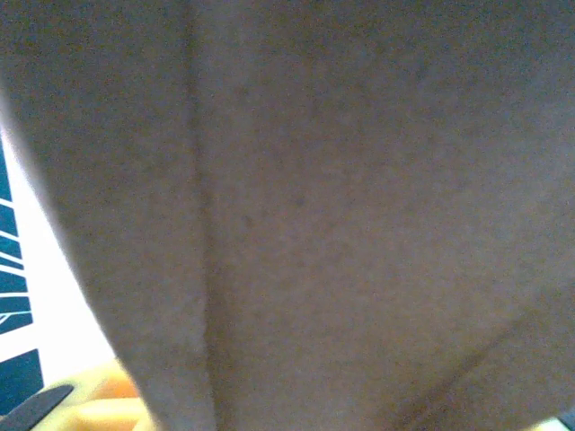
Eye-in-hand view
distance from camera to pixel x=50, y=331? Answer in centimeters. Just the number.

51.6

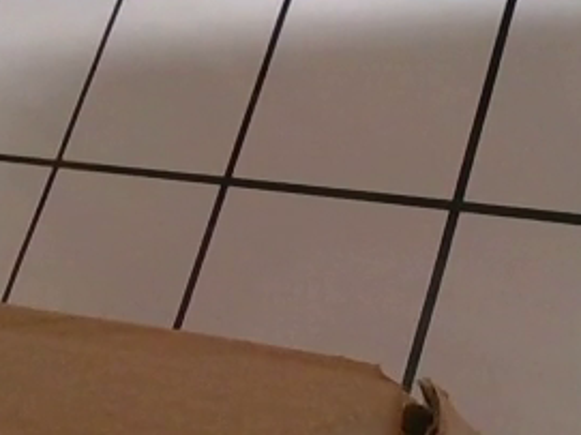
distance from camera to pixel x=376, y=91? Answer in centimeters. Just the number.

33.7

